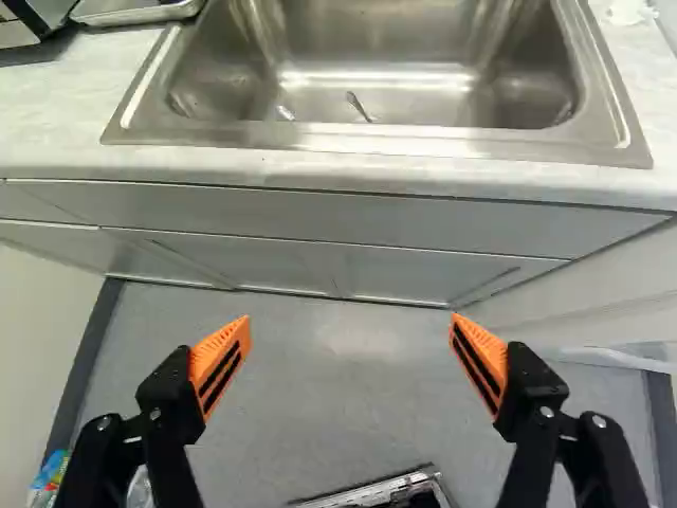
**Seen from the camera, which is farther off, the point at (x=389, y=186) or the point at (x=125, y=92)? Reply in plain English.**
The point at (x=125, y=92) is more distant.

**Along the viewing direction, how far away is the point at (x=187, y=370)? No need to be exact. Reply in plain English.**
119 millimeters from the camera.

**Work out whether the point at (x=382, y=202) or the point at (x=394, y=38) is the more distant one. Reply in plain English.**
The point at (x=394, y=38), by depth.

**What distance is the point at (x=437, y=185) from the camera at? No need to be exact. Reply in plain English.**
Approximately 280 millimeters.

